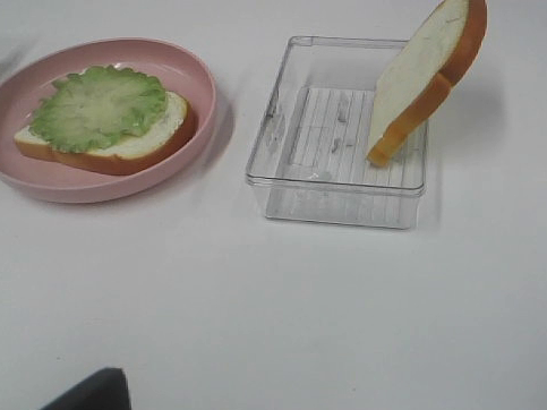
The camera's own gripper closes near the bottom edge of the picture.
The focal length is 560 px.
In the end effector's frame, what displacement reaches the bread slice at [419, 78]? Reply in plain English.
Should be 7.0 centimetres right, 4.0 centimetres up and 34.8 centimetres forward.
Find the depth of the plate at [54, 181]. Reply in plain English.
Approximately 47.4 centimetres.
Q: lateral offset of the plate from the end effector's fingertips. Reply in plain English.
Probably 22.7 centimetres left.
